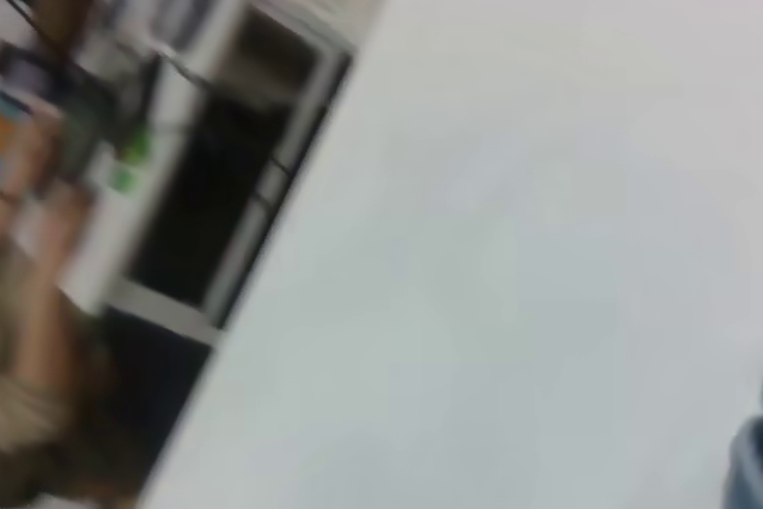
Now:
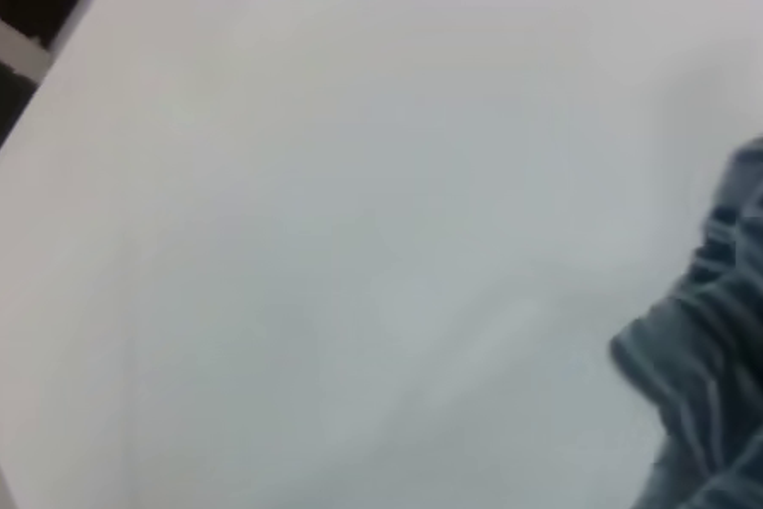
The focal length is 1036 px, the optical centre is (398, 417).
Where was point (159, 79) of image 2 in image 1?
[313, 346]
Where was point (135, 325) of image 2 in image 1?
out of view
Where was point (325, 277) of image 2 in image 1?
[453, 487]
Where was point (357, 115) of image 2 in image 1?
[461, 363]
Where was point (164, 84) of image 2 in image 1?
[317, 350]
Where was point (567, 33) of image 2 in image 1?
[601, 294]
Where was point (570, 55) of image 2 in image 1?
[605, 310]
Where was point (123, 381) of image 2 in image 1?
out of view
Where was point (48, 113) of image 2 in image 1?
[231, 379]
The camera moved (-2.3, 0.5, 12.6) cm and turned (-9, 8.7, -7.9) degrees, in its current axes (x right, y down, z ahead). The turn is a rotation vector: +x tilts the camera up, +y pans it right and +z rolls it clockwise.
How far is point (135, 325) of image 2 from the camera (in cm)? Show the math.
Same point in image 1: out of view, so can't triangulate
Depth by eye ≈ 47.5 cm
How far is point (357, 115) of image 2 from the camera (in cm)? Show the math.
Same point in image 1: (461, 363)
Lens distortion: small
Without the rotation = (461, 363) rotated by (9, -8.7, 7.9) degrees = (322, 196)
Disparity in y = 196 − 115 = 81 px
Pixels from centre = 196 − 417 = -221 px
Depth = (focal length × move down − pixels from centre × move ahead) ÷ disparity = (1036 × 0.5 − (-221) × 12.6) ÷ 81 = (518 − (-2784.6)) ÷ 81 = 3302.6 ÷ 81 = 40.8 cm
